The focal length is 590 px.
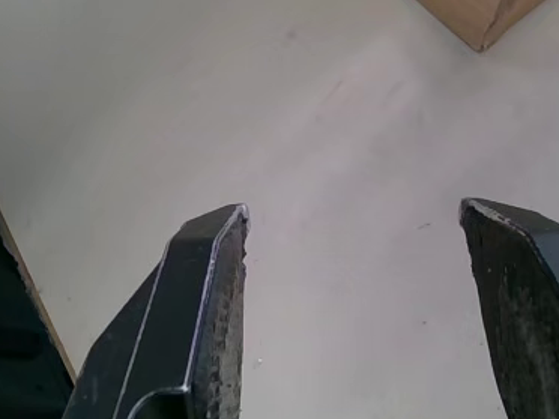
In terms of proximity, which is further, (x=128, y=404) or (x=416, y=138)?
(x=416, y=138)

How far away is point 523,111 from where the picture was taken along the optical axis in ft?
0.51

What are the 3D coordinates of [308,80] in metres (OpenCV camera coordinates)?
(0.009, -0.038, 0.173)

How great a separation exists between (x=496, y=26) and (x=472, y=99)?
0.072ft

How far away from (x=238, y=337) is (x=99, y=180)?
0.12 metres

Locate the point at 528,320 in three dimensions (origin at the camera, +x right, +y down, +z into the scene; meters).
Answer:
(0.031, 0.014, 0.073)

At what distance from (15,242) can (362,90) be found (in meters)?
0.12

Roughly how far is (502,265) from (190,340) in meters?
0.04

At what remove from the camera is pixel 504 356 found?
82 millimetres

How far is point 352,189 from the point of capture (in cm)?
16.1

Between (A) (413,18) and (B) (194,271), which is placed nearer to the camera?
(B) (194,271)

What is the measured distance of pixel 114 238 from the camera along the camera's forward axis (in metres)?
0.18

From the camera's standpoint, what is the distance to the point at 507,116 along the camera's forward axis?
0.509ft

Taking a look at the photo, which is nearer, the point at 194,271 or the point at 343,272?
the point at 194,271

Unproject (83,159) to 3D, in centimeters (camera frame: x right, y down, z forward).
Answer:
(-6.3, -1.6, 19.5)

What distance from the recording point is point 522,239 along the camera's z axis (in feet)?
0.24

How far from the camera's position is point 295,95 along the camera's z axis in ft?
0.57

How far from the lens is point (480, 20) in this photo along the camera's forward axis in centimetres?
15.7

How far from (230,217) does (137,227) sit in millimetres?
101

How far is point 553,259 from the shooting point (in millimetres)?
69

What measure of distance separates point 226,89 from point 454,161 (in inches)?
2.89
